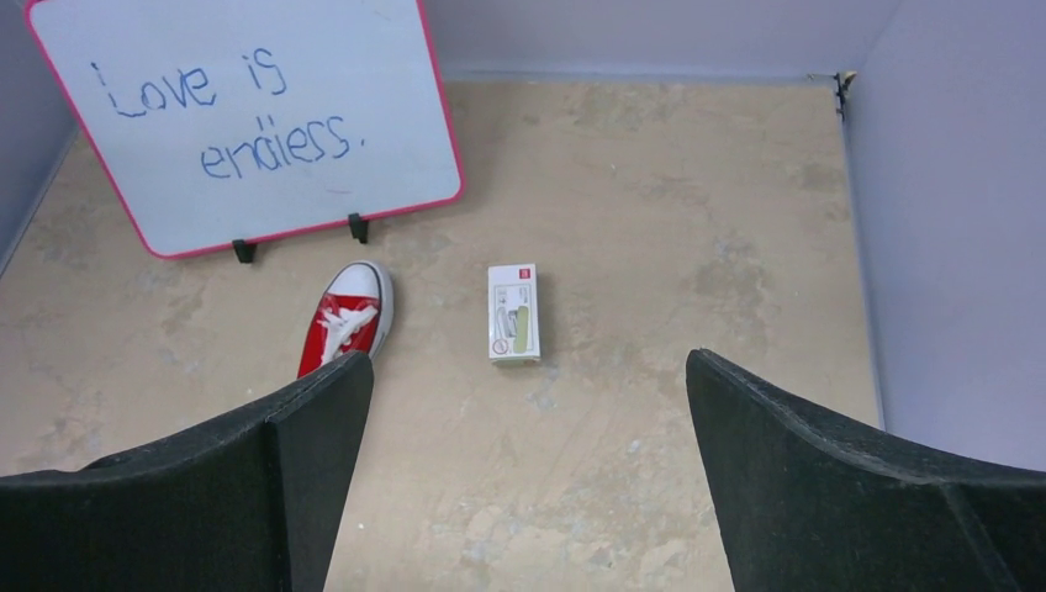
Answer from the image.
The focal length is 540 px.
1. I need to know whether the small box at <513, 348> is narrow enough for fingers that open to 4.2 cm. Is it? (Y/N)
N
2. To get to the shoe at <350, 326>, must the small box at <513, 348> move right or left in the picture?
left
